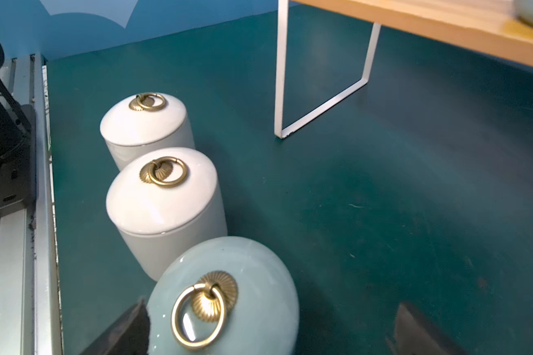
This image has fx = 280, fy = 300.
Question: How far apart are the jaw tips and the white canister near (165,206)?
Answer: ~10.8 centimetres.

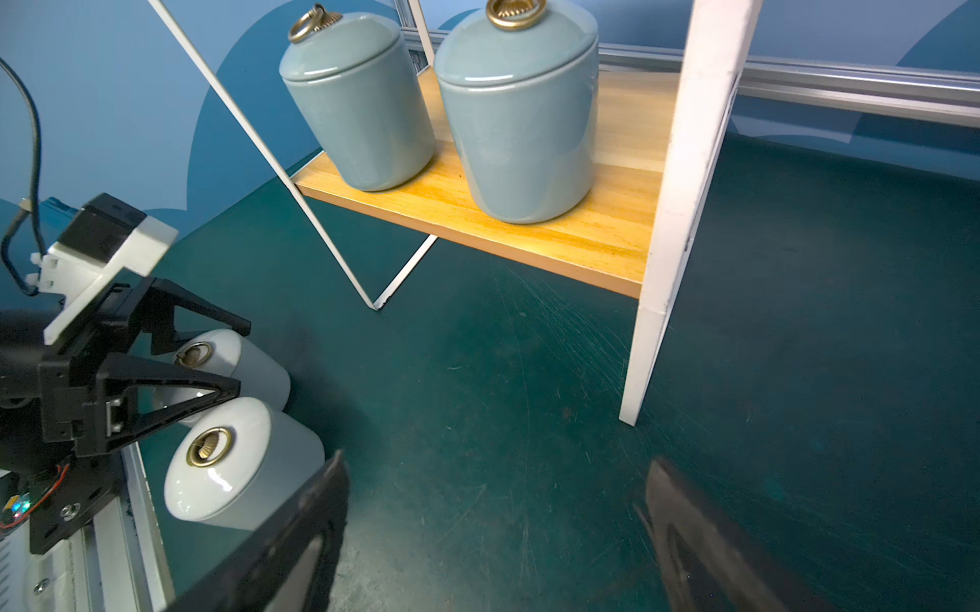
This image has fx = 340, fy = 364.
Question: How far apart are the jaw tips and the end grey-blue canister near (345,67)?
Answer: ~20.7 centimetres.

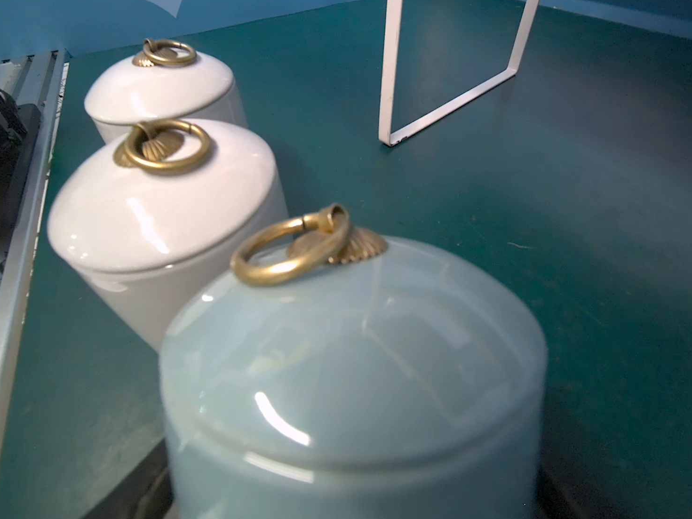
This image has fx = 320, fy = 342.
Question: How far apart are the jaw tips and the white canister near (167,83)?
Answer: ~16.5 centimetres.

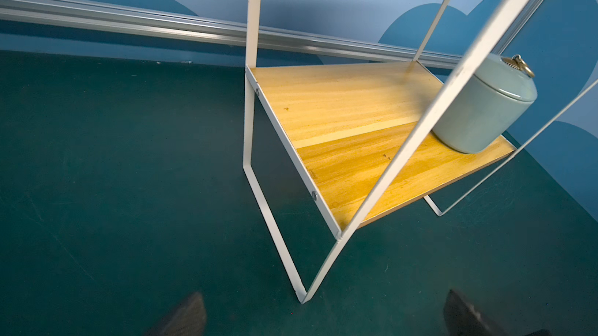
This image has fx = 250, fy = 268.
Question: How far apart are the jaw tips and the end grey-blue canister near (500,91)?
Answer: ~22.3 centimetres.

